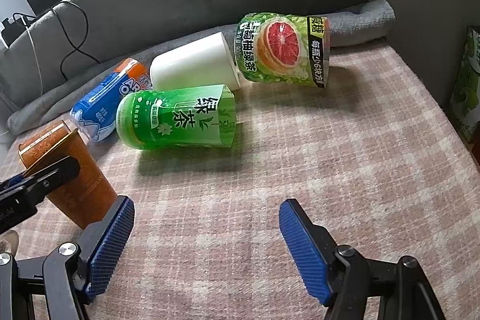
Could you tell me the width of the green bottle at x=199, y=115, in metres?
0.053 m

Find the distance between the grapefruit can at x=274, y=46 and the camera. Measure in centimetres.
22.1 cm

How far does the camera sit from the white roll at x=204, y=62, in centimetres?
25.4 cm

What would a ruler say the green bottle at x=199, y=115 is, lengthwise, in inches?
4.8 in

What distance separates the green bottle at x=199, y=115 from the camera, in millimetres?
211 mm

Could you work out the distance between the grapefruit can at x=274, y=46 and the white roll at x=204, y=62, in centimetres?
7.7 cm

